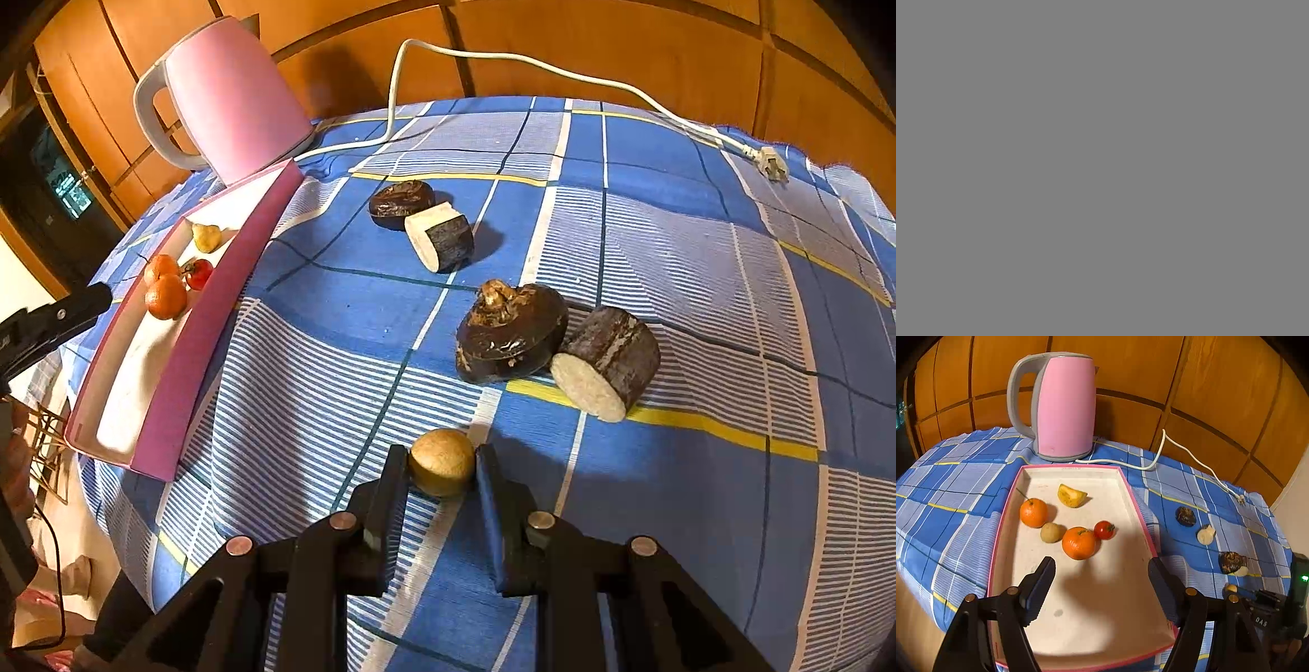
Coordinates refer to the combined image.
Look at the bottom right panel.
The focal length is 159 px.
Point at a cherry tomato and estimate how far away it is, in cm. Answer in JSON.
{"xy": [1104, 530], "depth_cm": 19.9}
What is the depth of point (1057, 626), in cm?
13.4
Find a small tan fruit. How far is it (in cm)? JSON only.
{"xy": [1051, 533], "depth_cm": 18.7}
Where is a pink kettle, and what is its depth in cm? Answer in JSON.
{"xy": [1064, 408], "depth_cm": 24.3}
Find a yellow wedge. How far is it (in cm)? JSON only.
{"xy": [1072, 495], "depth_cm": 22.6}
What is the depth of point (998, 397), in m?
0.37
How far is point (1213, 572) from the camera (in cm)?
21.1
